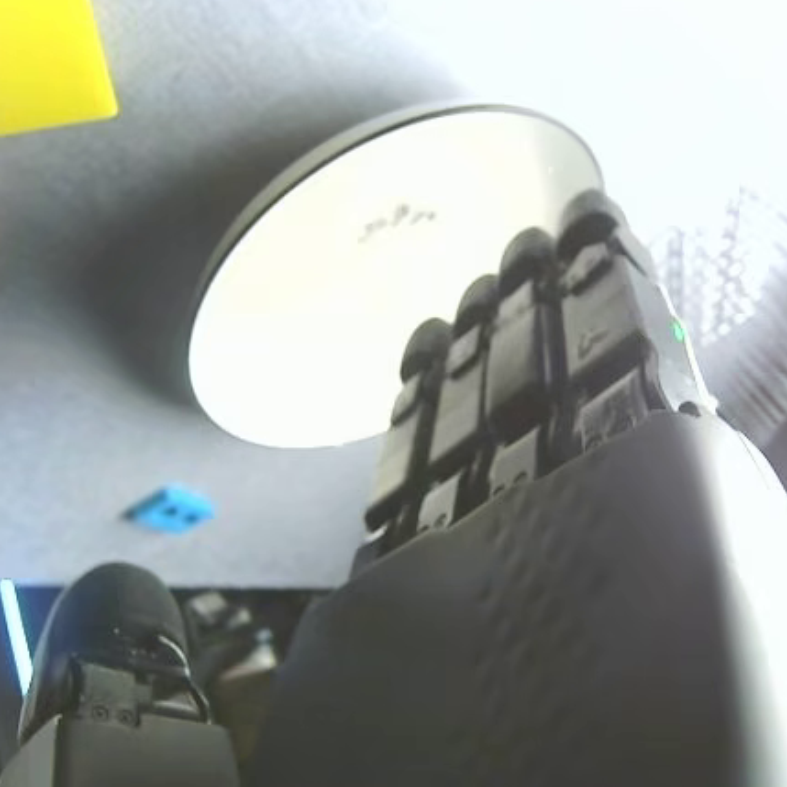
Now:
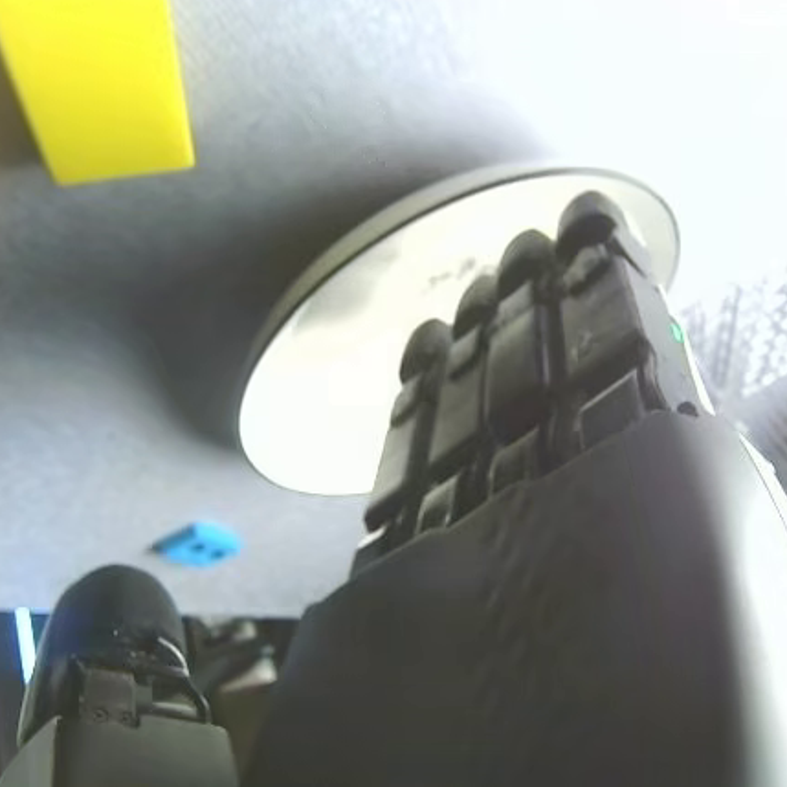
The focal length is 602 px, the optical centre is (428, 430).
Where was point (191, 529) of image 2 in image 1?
[162, 493]
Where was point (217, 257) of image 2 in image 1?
[154, 210]
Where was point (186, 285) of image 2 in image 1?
[126, 239]
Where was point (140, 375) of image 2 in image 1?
[91, 332]
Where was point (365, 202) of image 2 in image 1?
[294, 151]
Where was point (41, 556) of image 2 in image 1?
[14, 525]
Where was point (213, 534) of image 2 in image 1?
[185, 498]
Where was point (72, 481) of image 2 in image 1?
[36, 445]
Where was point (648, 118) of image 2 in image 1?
[564, 60]
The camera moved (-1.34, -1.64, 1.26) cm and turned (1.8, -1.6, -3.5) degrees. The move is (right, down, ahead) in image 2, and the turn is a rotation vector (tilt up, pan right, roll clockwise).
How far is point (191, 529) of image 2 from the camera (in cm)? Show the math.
Same point in image 1: (162, 493)
Lens distortion: small
Without the rotation = (162, 493) rotated by (-1.8, 1.6, 3.5) degrees = (177, 496)
Disparity in y = 496 - 529 = -33 px
Pixels from centre = 496 - 430 = 66 px
Depth = (focal length * move down - pixels from centre * move ahead) / disparity = (602 * (-1.64) - 66 * 1.26) / (-33) = (-987.28 - 83.16) / (-33) = -1070.44 / (-33) = 32.4 cm
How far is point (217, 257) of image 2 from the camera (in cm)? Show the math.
Same point in image 1: (154, 210)
Lens distortion: small
Without the rotation = (154, 210) rotated by (-1.8, 1.6, 3.5) degrees = (190, 218)
Disparity in y = 218 - 257 = -39 px
Pixels from centre = 218 - 430 = -212 px
Depth = (focal length * move down - pixels from centre * move ahead) / disparity = (602 * (-1.64) - (-212) * 1.26) / (-39) = (-987.28 - (-267.12)) / (-39) = -720.16 / (-39) = 18.5 cm
